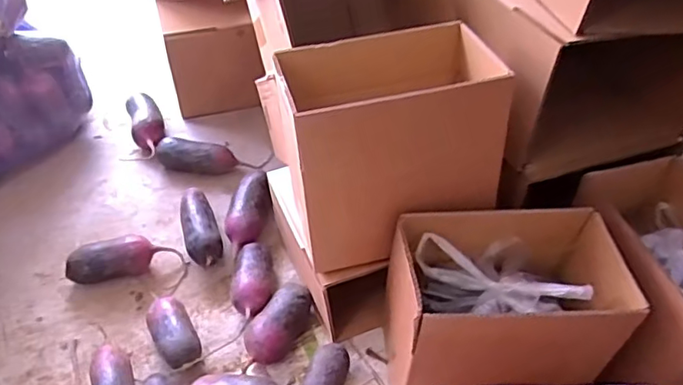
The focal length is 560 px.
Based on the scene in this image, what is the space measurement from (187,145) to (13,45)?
347 mm

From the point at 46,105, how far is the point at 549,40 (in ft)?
2.948

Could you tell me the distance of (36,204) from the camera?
3.360 ft

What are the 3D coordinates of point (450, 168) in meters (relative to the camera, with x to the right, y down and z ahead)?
(0.138, -0.031, 0.712)

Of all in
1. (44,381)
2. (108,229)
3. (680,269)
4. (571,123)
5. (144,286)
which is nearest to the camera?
(680,269)

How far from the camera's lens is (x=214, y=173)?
3.558 ft

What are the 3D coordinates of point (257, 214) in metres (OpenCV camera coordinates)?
(-0.144, 0.038, 0.965)

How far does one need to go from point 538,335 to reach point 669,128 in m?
0.580

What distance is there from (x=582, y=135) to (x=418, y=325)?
690 mm

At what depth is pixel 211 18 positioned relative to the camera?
1192 millimetres

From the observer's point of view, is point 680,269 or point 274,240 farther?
point 274,240

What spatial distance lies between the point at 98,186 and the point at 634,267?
2.989 feet

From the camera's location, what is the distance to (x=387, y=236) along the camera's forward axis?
74.9 cm

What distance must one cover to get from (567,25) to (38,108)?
0.924 meters

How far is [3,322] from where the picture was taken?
861 mm

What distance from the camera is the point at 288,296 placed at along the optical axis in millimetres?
840

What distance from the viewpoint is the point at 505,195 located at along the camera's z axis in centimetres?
79.6

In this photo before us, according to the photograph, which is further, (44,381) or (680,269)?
(44,381)

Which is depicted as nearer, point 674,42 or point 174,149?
point 674,42

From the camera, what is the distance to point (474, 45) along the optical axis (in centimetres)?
71.2

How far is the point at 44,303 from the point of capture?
88.8 centimetres

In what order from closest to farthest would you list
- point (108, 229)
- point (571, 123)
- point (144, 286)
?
point (144, 286)
point (108, 229)
point (571, 123)

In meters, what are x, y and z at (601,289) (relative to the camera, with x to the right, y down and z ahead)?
(0.321, 0.120, 0.697)
